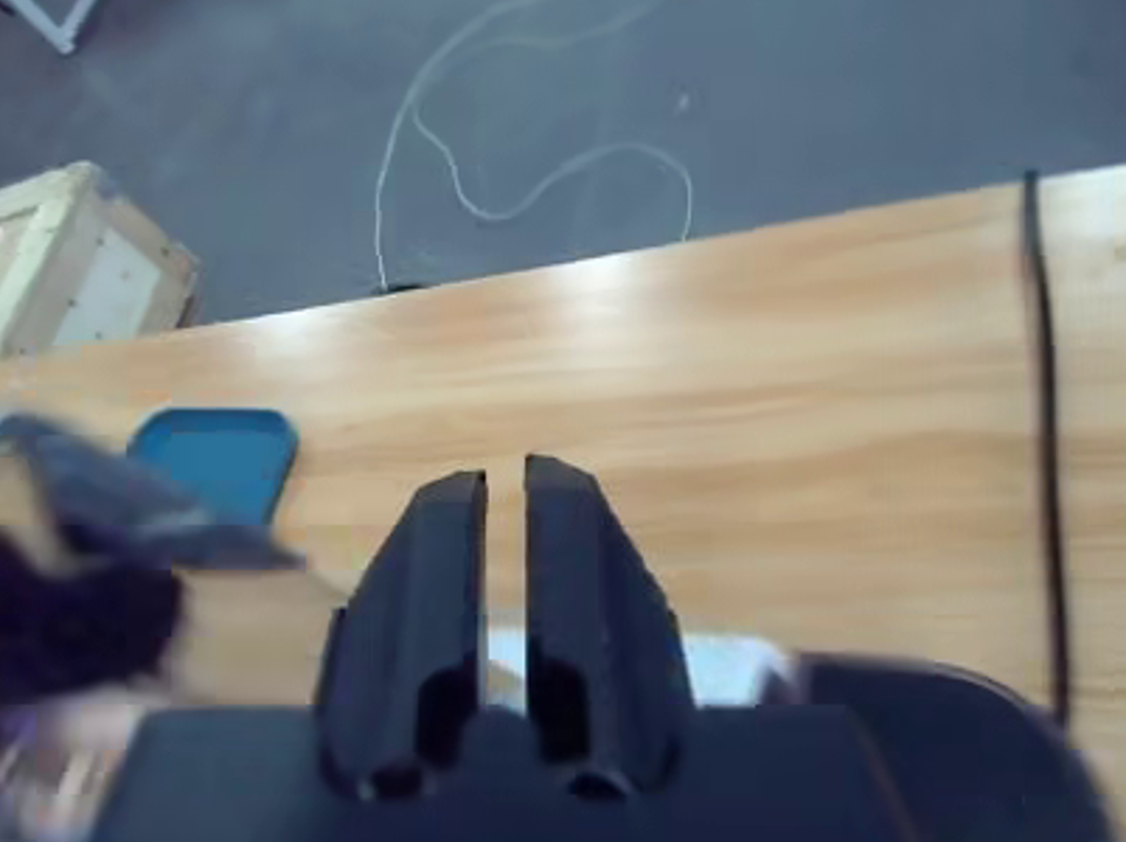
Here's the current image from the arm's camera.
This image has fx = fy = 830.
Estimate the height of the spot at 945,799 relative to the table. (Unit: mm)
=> approximately 169 mm
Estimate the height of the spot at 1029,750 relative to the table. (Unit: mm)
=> approximately 169 mm
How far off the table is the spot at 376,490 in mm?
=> approximately 0 mm
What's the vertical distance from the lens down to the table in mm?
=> approximately 404 mm
